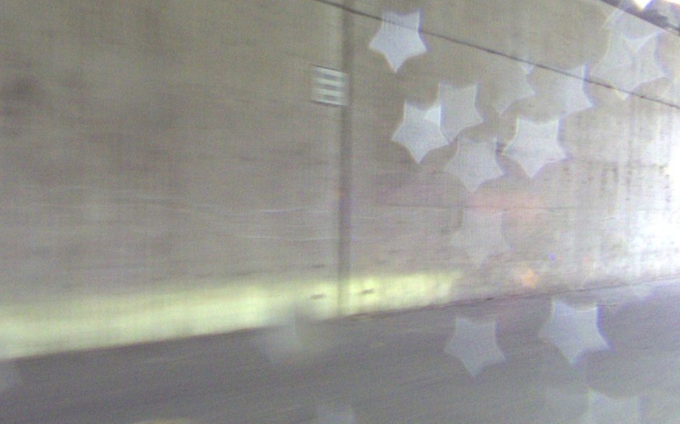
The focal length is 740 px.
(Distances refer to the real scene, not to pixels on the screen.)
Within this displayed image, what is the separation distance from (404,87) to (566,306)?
3.91 metres

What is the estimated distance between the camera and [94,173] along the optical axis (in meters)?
6.53

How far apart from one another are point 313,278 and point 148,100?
3061mm

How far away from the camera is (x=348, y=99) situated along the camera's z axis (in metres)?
9.29

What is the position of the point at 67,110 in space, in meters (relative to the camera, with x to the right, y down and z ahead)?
(-2.44, -0.89, 6.30)

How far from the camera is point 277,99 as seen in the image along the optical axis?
8350 mm

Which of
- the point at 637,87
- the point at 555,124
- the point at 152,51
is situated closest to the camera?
the point at 152,51

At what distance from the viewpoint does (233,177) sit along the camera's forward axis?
787cm

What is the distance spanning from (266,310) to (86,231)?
8.27 feet

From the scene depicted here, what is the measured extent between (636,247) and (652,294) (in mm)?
3372

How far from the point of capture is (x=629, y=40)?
16288mm

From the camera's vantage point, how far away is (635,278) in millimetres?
16615

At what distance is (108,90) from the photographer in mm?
6624

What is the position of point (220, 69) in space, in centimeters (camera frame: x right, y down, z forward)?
(-127, -145, 768)

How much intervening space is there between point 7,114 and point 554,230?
34.0 feet

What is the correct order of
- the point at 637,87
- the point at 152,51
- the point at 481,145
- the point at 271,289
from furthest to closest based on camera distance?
the point at 637,87, the point at 481,145, the point at 271,289, the point at 152,51

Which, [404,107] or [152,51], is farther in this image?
[404,107]

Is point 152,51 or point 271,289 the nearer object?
point 152,51

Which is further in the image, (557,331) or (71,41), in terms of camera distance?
(557,331)

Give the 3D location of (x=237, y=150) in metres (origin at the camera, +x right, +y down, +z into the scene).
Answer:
(-1.11, -0.64, 7.91)

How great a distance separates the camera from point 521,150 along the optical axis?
507 inches

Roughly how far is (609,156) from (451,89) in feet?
18.8

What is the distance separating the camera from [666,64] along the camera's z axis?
1784cm
